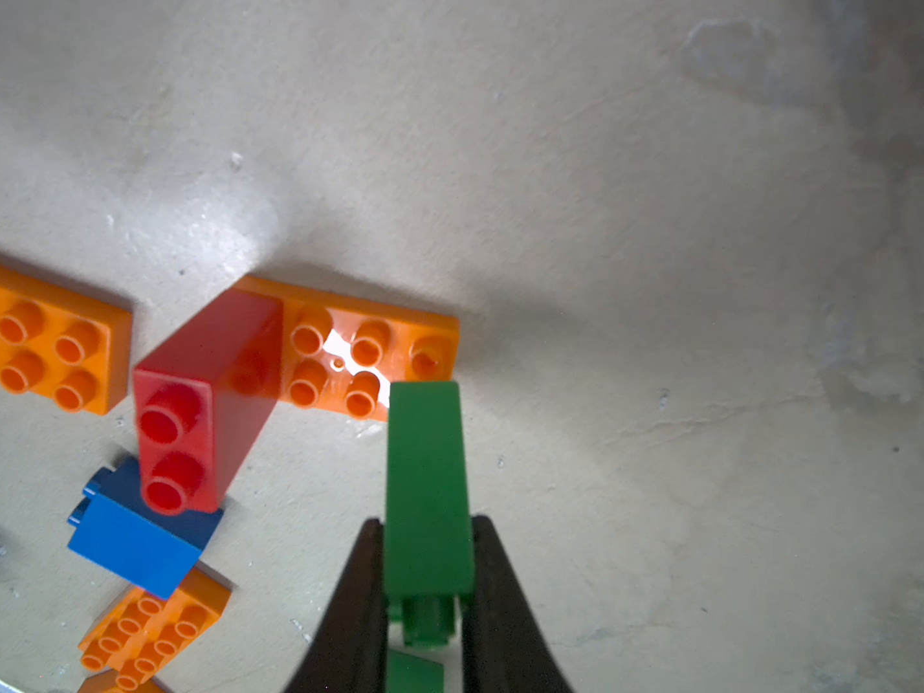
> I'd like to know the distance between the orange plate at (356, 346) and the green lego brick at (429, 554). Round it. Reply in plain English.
That's roughly 5 centimeters.
